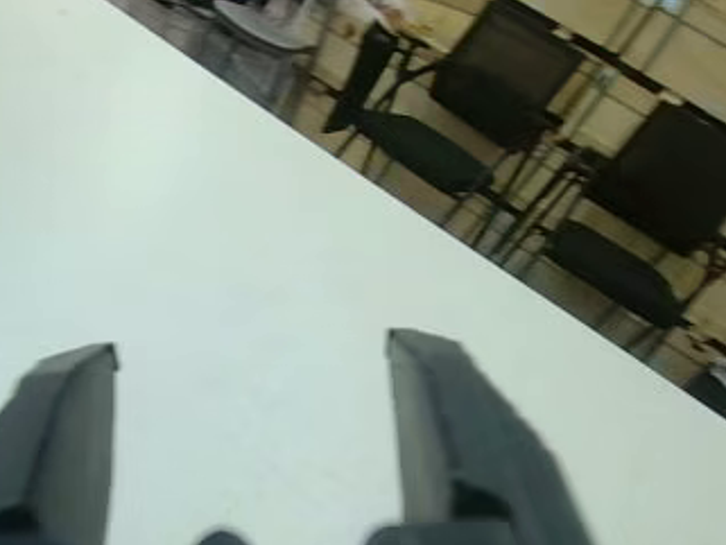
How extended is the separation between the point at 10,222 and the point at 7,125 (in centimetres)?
11.8

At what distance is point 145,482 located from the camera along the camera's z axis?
230mm

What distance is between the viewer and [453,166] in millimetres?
2618

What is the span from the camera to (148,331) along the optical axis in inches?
12.14

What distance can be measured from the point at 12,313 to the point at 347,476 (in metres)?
0.164

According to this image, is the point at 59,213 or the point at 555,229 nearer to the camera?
the point at 59,213

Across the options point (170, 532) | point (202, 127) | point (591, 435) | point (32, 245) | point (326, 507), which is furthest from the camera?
point (202, 127)

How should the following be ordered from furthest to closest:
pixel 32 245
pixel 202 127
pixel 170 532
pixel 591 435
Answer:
pixel 202 127 → pixel 591 435 → pixel 32 245 → pixel 170 532

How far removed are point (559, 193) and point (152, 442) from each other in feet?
9.110

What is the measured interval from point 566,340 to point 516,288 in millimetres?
75

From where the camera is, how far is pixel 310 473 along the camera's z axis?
285 mm

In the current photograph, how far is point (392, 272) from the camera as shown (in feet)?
1.778

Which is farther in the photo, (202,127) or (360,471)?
(202,127)

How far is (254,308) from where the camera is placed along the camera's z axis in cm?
38.2

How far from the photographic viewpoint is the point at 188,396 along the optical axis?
284 millimetres

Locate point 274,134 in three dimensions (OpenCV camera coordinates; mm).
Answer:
(-89, -136, 690)

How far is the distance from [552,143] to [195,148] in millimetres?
2624

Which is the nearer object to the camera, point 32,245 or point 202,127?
point 32,245

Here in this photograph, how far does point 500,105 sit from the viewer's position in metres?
2.919

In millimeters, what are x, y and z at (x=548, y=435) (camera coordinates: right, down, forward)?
(116, 104, 440)

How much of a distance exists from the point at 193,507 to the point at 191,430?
41 mm

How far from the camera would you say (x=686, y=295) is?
2829 millimetres

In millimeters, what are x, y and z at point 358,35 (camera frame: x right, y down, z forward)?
(-35, -971, 3012)
